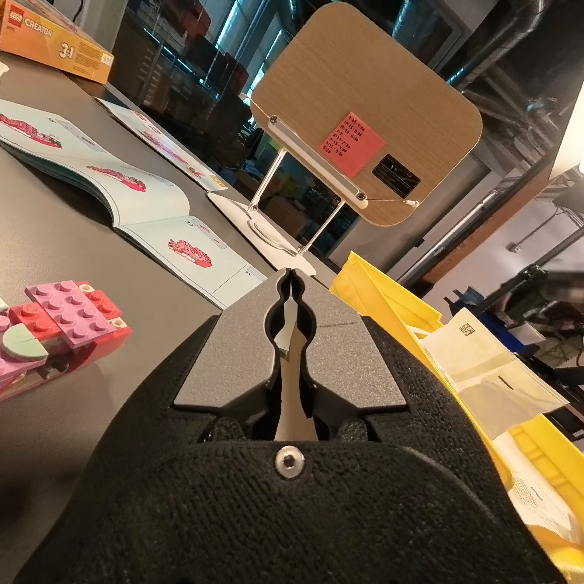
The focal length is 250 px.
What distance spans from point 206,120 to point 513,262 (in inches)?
218.67

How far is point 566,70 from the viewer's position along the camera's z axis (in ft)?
7.397

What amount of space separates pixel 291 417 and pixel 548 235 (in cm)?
582.6

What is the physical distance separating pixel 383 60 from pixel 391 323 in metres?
0.441

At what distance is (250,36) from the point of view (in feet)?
14.442

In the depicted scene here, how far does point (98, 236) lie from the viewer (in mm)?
200

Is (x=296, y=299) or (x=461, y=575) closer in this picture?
(x=461, y=575)

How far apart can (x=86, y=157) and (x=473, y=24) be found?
3086 millimetres

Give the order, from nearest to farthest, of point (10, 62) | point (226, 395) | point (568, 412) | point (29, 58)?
point (226, 395)
point (10, 62)
point (29, 58)
point (568, 412)

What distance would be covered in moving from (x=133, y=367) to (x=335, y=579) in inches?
5.69

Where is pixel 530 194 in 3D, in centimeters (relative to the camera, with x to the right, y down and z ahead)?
(223.4, -91.5, 230.0)

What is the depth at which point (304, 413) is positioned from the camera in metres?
0.202

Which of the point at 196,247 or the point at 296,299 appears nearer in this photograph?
the point at 296,299

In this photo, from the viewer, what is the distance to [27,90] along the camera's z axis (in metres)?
0.298

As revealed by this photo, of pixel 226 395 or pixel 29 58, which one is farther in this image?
pixel 29 58

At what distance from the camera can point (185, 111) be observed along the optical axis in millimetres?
3526

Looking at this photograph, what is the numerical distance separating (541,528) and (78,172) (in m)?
0.440

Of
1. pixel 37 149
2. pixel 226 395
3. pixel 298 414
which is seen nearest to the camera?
pixel 226 395

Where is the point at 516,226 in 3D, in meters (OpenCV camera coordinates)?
(3.701, -1.088, 4.048)

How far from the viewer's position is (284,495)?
46mm

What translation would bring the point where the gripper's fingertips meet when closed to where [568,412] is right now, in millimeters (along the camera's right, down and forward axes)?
(2166, 955, 1765)

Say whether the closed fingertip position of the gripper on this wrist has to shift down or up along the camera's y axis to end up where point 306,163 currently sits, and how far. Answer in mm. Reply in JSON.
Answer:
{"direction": "up", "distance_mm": 201}

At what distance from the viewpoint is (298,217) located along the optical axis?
9.526 ft

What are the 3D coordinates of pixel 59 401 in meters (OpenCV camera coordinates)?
(-0.105, 0.050, 0.111)

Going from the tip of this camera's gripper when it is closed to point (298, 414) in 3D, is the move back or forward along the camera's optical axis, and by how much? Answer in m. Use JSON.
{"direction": "forward", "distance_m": 0.045}

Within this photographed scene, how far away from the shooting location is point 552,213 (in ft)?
12.925

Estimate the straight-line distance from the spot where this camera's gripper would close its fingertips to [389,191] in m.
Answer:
0.330
